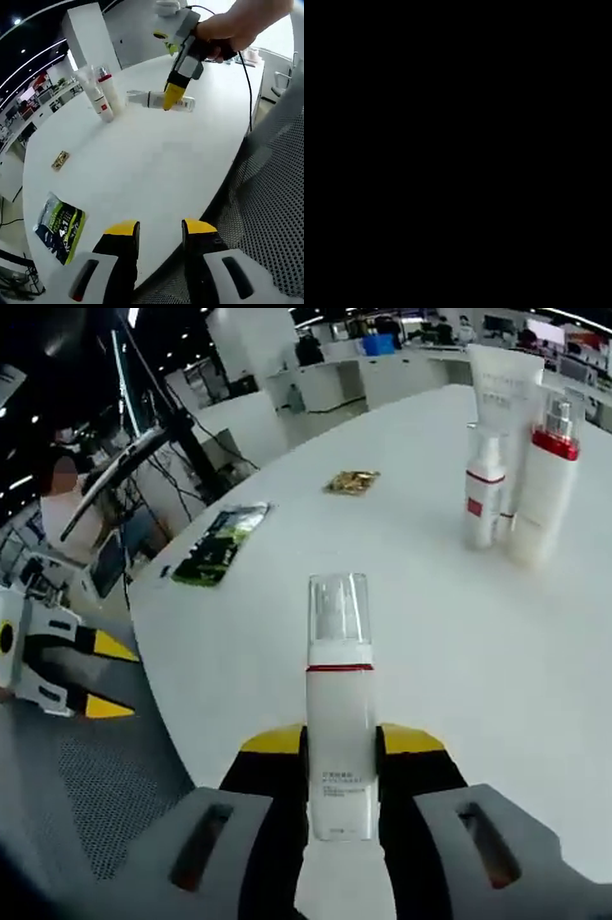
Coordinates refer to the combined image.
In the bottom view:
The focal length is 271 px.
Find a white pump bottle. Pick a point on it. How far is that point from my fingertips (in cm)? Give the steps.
Where the fingertips would meet: at (364, 718), depth ≈ 12.8 cm
White pump bottle: at (340, 729), depth ≈ 10.0 cm
Forward = object depth - fingertip depth = 10.0 - 12.8 = -2.8 cm
Right of the fingertips ≈ -1.2 cm
Down from the fingertips ≈ -0.7 cm
Total distance = sqrt(forward^2 + right^2 + down^2) = sqrt((-2.8)^2 + (-1.2)^2 + (-0.7)^2) = 3.1 cm
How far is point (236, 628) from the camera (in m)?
0.253
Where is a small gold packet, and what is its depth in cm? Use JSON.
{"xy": [351, 480], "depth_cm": 35.3}
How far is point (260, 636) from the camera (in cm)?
24.1
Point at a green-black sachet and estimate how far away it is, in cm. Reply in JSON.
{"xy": [219, 540], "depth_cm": 34.5}
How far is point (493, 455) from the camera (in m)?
0.159
